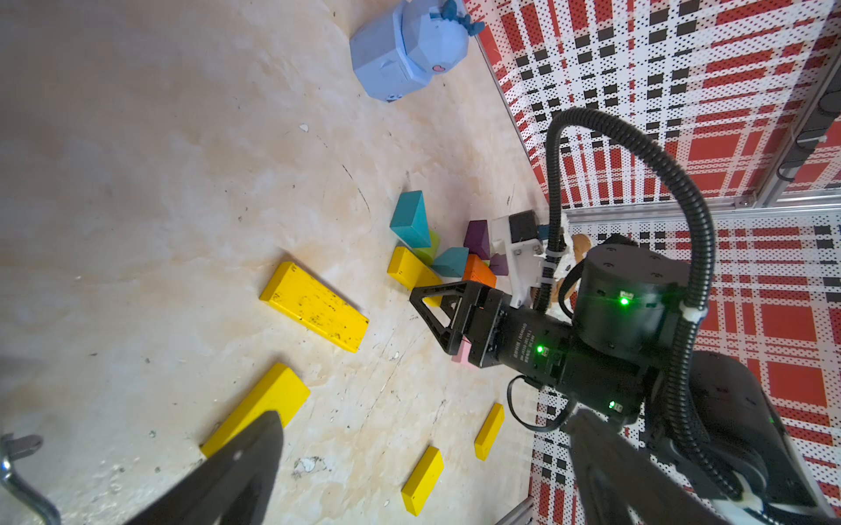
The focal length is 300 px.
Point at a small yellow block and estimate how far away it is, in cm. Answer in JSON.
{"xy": [486, 438], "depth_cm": 48.4}
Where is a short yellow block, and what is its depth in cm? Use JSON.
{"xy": [407, 268], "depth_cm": 31.3}
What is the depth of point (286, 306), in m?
0.204
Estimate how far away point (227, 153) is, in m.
0.186
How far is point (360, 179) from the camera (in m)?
0.276
